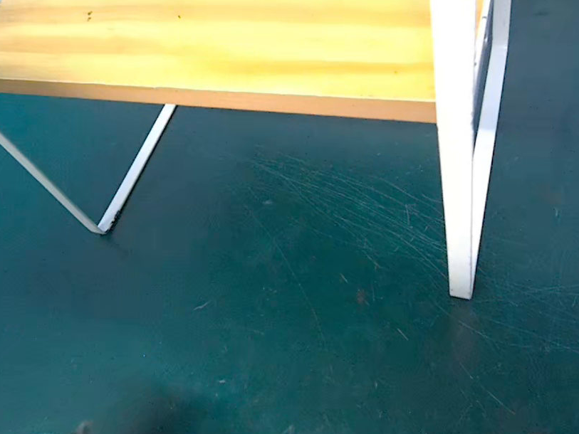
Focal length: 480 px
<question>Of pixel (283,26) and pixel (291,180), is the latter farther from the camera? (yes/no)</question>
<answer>yes</answer>
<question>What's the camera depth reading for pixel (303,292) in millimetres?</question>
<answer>~333 mm</answer>
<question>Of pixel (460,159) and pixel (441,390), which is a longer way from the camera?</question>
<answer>pixel (441,390)</answer>
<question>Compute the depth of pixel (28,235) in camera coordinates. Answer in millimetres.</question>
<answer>~437 mm</answer>
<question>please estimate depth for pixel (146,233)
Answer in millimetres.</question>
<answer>~400 mm</answer>
